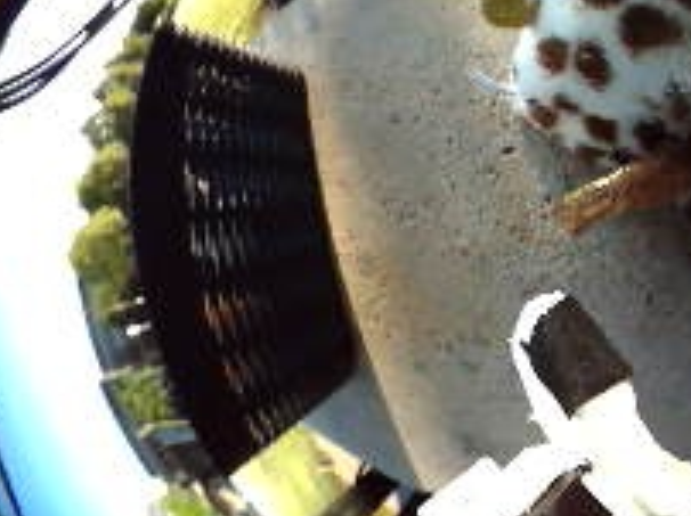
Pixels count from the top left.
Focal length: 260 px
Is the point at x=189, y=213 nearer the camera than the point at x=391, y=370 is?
yep
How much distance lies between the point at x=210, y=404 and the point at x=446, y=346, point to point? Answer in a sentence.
The direct distance between the point at x=210, y=404 and the point at x=446, y=346 works out to 15.2 cm.
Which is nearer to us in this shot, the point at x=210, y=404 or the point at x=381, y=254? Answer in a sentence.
The nearer to the camera, of the point at x=210, y=404 and the point at x=381, y=254, is the point at x=210, y=404.
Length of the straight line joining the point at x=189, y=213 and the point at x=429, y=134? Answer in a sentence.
The point at x=189, y=213 and the point at x=429, y=134 are 14.8 cm apart.
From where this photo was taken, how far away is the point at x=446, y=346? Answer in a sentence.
In camera coordinates, the point at x=446, y=346 has a depth of 15.8 cm.
